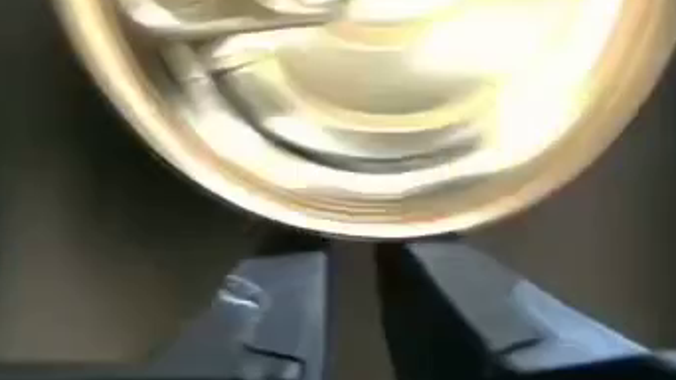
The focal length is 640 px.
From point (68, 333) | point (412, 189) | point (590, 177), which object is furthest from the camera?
point (590, 177)

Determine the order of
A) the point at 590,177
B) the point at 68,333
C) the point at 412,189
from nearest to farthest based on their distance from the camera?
the point at 412,189 → the point at 68,333 → the point at 590,177

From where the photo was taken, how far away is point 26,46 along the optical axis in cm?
10.2

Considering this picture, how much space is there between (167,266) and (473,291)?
0.064 m

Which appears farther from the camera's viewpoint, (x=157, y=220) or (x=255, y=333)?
(x=157, y=220)

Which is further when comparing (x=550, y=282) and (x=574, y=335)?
(x=550, y=282)

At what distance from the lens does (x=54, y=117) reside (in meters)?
0.106

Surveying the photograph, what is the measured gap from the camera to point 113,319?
117 mm

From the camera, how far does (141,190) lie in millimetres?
113

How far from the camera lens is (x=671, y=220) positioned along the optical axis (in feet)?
0.512

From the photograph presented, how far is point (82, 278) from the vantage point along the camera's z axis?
114 millimetres

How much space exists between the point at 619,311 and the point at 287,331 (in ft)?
0.381

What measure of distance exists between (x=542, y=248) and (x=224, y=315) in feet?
0.316

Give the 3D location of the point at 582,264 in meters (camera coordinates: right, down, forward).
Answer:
(0.055, 0.016, 0.149)

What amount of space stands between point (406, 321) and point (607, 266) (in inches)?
3.33

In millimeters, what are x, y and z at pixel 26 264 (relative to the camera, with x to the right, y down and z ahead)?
(-54, 13, 110)

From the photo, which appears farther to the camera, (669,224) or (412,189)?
(669,224)

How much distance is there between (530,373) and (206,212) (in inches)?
2.92

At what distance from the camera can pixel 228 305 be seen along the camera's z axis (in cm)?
6.9

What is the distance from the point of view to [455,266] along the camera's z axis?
0.081m

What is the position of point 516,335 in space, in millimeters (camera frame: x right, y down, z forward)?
(17, 14, 65)

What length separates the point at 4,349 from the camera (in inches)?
4.39
